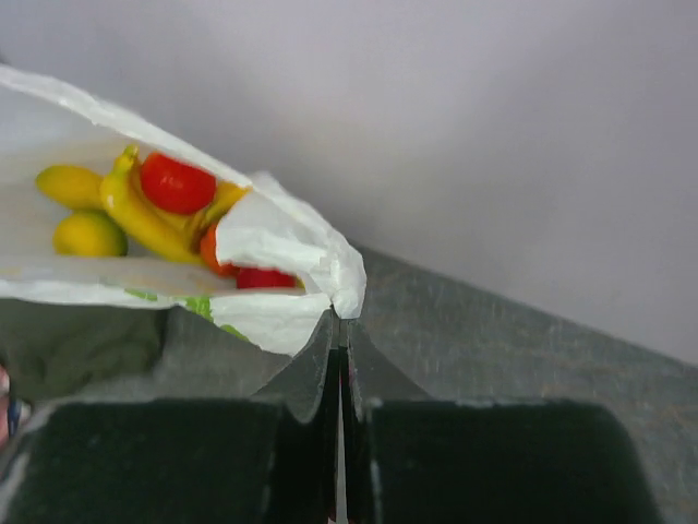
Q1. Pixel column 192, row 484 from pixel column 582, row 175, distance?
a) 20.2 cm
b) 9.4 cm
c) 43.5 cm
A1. c)

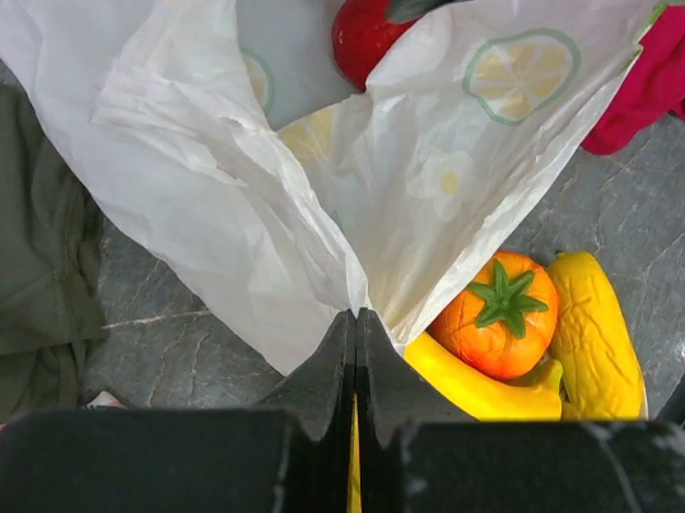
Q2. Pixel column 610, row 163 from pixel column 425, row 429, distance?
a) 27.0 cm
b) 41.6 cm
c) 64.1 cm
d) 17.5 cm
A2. b)

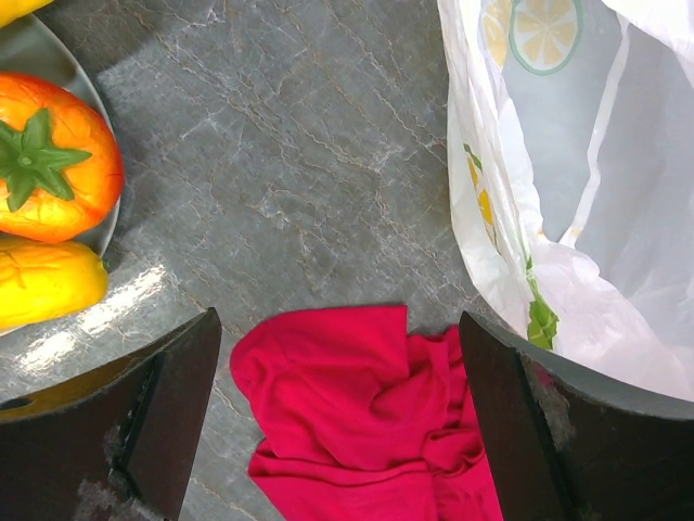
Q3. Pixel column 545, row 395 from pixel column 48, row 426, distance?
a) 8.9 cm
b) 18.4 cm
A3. a)

